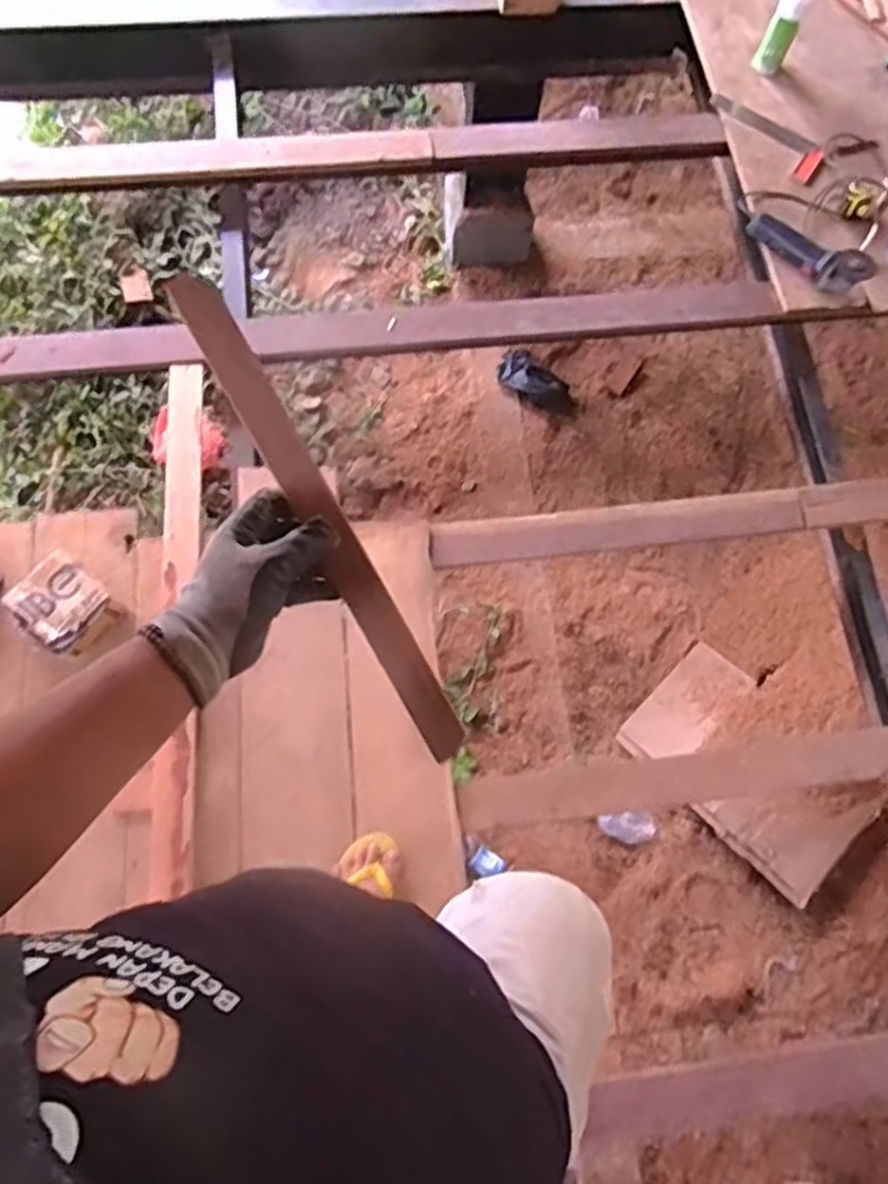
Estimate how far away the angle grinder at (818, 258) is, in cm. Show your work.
Edge pixels: (745, 228), (872, 277)
Physical size ≈ 30.0 cm
Size in pixels = √((872 − 745)² + (277 − 228)²) = 136 px
Focal length ≈ 740 px
Depth = focal length × physical size ÷ size in pixels = 740 × 30.0 ÷ 136 = 163.2 cm
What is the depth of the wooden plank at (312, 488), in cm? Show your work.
Edge pixels: (180, 271), (455, 753)
Physical size ≈ 38.8 cm
Size in pixels = √((455 − 180)² + (753 − 271)²) = 555 px
Depth = focal length × physical size ÷ size in pixels = 740 × 38.8 ÷ 555 = 51.7 cm
